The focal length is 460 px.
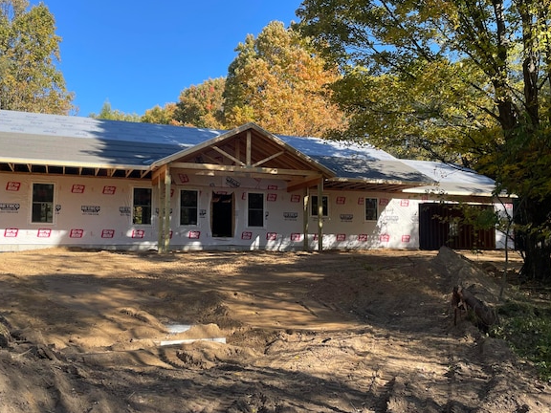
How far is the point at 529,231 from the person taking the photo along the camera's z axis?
35.3 feet

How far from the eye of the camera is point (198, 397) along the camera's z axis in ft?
12.9

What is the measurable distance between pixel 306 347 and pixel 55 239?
1272 cm

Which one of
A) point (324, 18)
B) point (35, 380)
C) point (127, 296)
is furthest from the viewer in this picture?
point (324, 18)

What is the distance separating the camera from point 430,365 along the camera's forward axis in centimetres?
523

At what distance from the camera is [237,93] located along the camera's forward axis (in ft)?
118

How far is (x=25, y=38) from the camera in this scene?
32.5 metres

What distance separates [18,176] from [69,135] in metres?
2.36

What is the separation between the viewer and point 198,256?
14.2 meters

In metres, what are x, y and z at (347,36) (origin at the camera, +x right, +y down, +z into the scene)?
(1.93, -4.55, 12.41)

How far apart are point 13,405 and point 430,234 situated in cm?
2107

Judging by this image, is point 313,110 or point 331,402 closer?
point 331,402

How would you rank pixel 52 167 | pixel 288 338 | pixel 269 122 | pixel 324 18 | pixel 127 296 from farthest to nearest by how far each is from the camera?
pixel 269 122, pixel 52 167, pixel 324 18, pixel 127 296, pixel 288 338

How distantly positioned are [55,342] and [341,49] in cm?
1044

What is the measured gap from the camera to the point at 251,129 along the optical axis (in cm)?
1504

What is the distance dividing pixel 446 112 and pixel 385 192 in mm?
8588

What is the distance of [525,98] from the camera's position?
11.3 metres

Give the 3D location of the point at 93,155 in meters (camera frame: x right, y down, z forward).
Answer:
(-5.95, -1.67, 14.89)

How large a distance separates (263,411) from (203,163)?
1235 cm

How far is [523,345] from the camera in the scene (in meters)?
5.70

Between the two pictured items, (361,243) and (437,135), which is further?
(361,243)

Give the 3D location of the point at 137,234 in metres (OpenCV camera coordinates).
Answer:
(-5.05, 1.03, 16.69)

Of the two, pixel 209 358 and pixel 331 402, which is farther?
pixel 209 358
